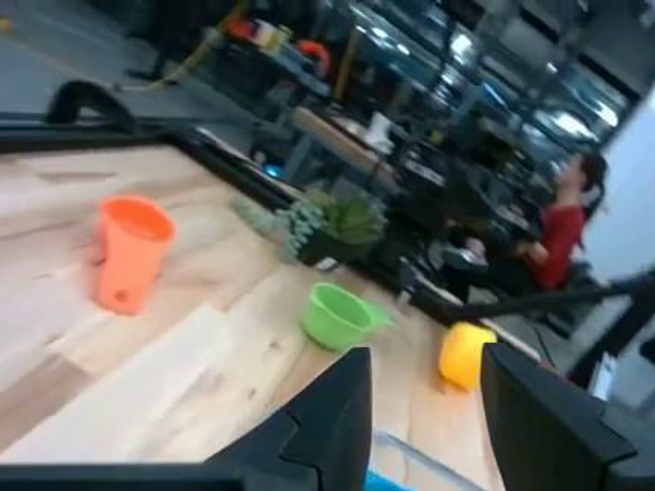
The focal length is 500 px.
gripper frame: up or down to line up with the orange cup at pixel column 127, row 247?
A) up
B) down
B
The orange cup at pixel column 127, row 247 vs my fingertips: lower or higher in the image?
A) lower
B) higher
B
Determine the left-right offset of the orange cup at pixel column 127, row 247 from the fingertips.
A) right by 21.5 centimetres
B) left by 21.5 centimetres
B
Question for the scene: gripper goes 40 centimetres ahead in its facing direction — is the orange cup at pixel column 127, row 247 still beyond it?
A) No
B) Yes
A
